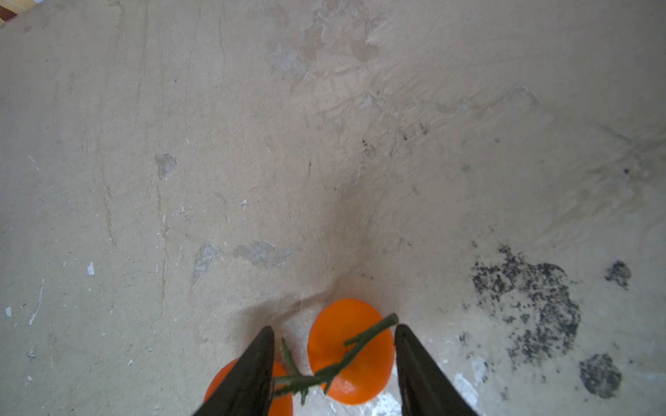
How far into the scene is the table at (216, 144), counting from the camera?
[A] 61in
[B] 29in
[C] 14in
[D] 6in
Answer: D
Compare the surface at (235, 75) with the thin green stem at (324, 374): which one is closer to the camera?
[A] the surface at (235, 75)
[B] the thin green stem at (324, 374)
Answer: B
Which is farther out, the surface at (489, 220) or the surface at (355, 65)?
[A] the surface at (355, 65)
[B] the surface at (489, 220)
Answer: A
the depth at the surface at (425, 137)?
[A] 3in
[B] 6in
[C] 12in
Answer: B
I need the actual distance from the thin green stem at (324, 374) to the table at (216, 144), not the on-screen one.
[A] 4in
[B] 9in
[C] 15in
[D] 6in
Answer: D
